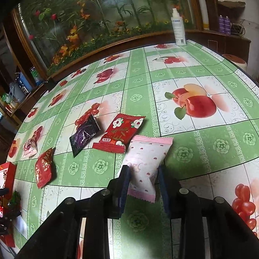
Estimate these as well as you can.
Operator: Determine whether the tablecloth at x=229, y=149 is located at a distance greater than 20 centimetres from the camera.
[A] Yes
[B] No
Robot: B
Operator: dist the point at x=143, y=205 to the pink dotted packet at x=149, y=161?
[A] 12.8 centimetres
[B] 9.1 centimetres
[C] 6.5 centimetres
[D] 4.6 centimetres
Robot: D
Operator: Is the pink dotted packet at x=149, y=161 farther from the camera than the flowered red packet at x=123, y=133, or is it the other way around?
[A] the flowered red packet
[B] the pink dotted packet
Robot: A
Operator: What is the depth value of the point at x=85, y=89?
[A] 33.5 centimetres
[B] 17.4 centimetres
Robot: A
Operator: What depth does the camera see the point at x=224, y=67 at?
[A] 20.5 centimetres
[B] 37.8 centimetres
Robot: A
Operator: Is the camera more than 10 centimetres away from the dark purple packet at x=85, y=135?
[A] Yes
[B] No
Robot: A
Operator: Measure the tablecloth at x=229, y=149 to the dark purple packet at x=85, y=135, straight line.
[A] 19.8 centimetres
[B] 10.7 centimetres
Robot: A
Operator: Estimate the distance that separates the flowered red packet at x=123, y=133 and the point at x=181, y=184.
[A] 20.7 centimetres
[B] 5.9 centimetres
[C] 13.7 centimetres
[D] 9.0 centimetres
Robot: D
